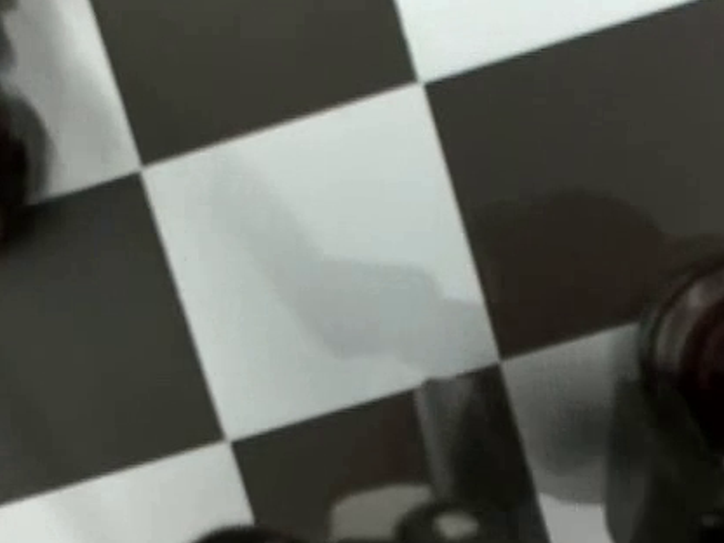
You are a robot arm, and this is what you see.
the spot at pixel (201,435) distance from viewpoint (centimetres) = 17.8
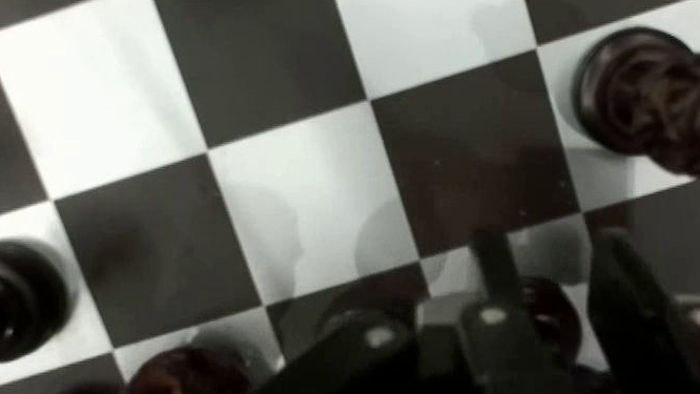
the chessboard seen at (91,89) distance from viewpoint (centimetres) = 18.3
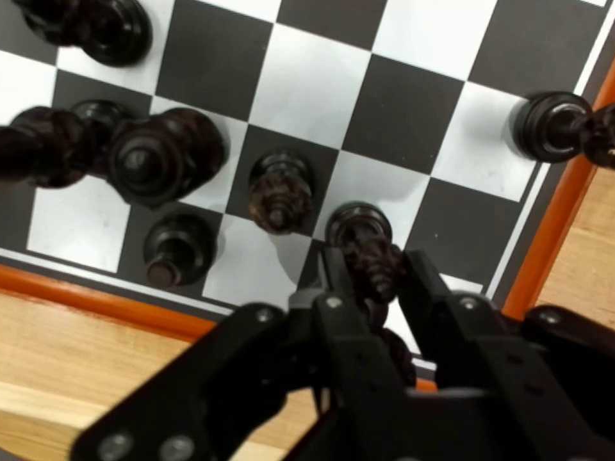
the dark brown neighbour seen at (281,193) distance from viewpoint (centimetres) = 14.7
